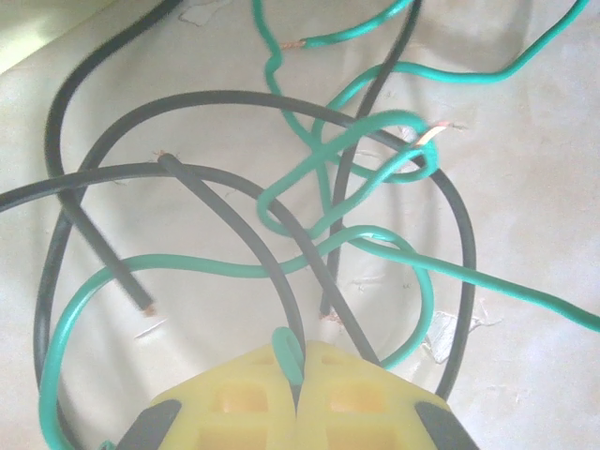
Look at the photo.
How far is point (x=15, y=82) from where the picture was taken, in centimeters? Roughly 10.0 cm
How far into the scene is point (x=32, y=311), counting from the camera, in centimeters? Roughly 9.2 cm
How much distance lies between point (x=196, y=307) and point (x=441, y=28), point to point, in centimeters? Roughly 11.1 cm
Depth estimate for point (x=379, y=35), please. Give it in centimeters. Roughly 11.2 cm
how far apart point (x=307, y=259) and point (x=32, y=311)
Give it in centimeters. Roughly 7.1 cm
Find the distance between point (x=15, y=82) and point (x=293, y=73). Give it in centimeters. Roughly 7.6 cm
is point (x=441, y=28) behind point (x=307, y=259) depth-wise Yes
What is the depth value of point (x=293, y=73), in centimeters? Roughly 10.7 cm
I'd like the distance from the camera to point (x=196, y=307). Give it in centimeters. Roughly 9.6 cm
